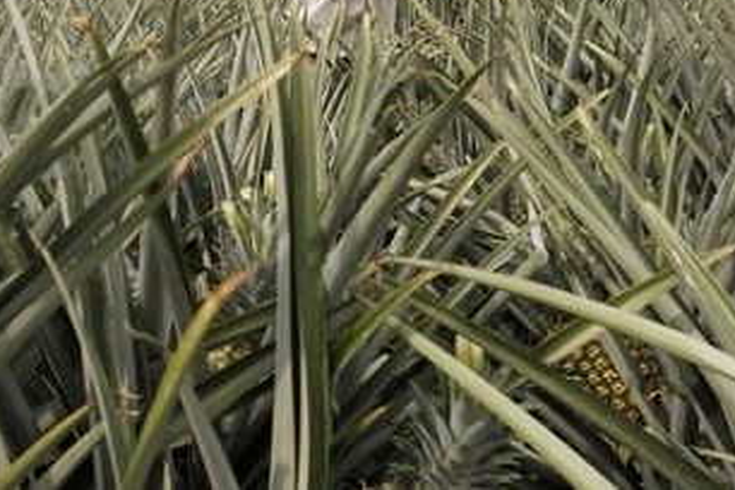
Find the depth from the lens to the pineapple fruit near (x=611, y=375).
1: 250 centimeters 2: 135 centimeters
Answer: 1
